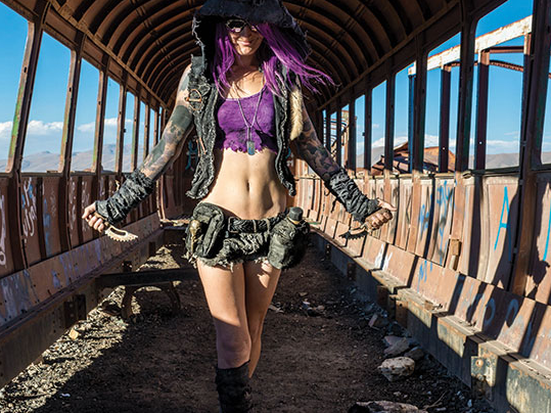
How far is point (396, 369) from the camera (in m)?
5.906
